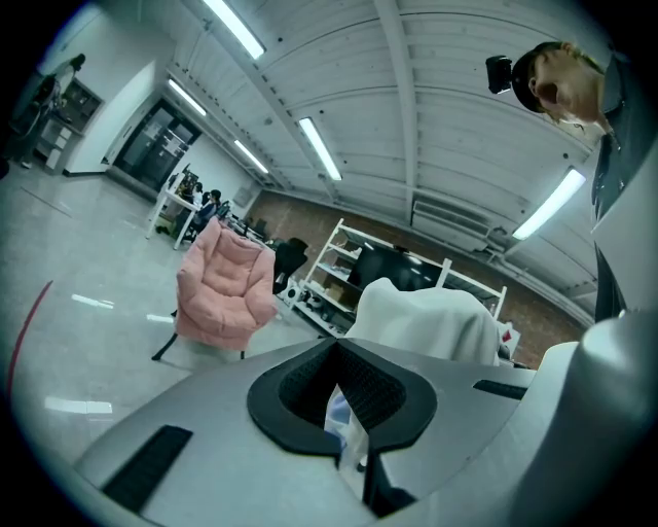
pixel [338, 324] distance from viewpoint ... 2.581 meters
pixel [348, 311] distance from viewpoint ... 2.337 meters
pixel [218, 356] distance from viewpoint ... 0.905 meters
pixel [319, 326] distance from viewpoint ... 2.617 meters
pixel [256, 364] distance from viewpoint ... 0.069 meters
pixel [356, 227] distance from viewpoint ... 3.511 meters
